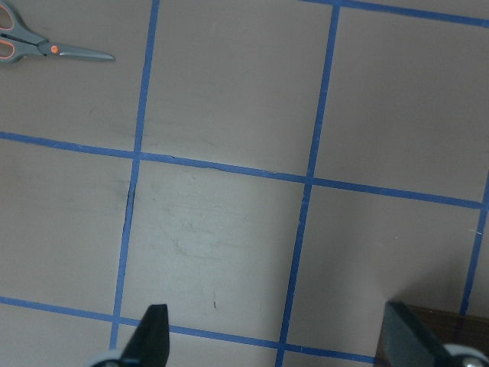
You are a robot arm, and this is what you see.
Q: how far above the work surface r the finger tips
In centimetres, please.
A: around 33.0 cm
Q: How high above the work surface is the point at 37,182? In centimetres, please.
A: around 0.0 cm
